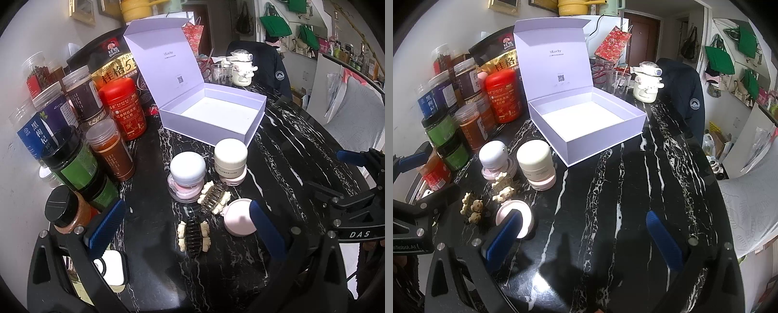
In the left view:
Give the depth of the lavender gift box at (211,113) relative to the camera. ~16.7 inches
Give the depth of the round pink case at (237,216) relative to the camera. ~7.7 inches
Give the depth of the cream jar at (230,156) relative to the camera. ~8.4 inches
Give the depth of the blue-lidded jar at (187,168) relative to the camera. ~7.7 inches
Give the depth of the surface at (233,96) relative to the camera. ~17.4 inches
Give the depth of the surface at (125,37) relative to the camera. ~10.0 inches
